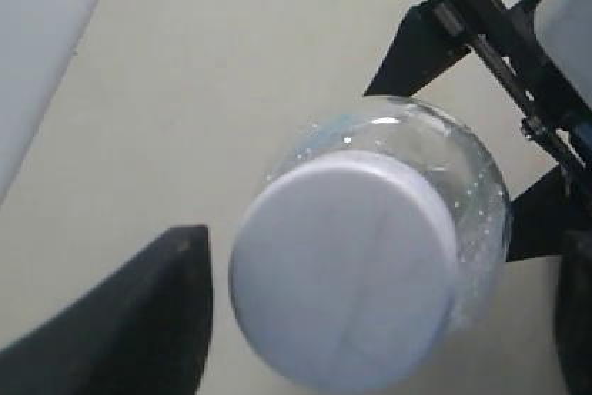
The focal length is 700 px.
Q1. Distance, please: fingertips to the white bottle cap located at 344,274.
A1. roughly 1.2 cm

